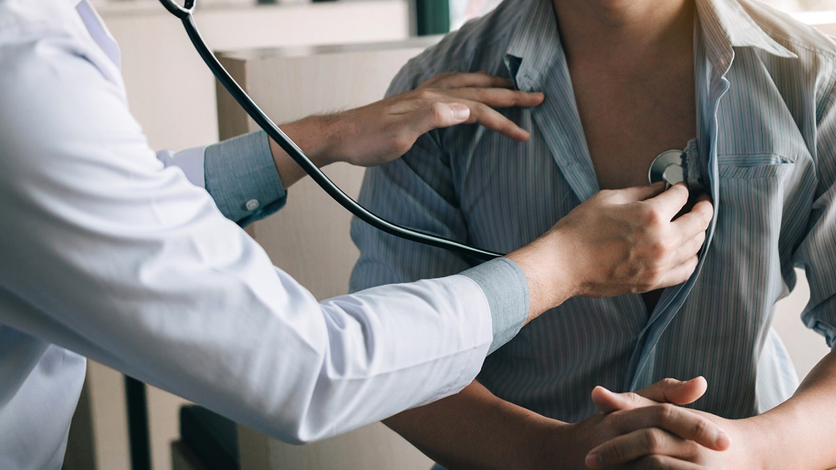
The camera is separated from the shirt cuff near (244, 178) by 44.1 inches.
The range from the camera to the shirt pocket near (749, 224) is 40.1 inches.
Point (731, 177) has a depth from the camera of 40.2 inches.
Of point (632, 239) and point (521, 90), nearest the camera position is point (632, 239).
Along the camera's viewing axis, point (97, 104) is 30.3 inches out.
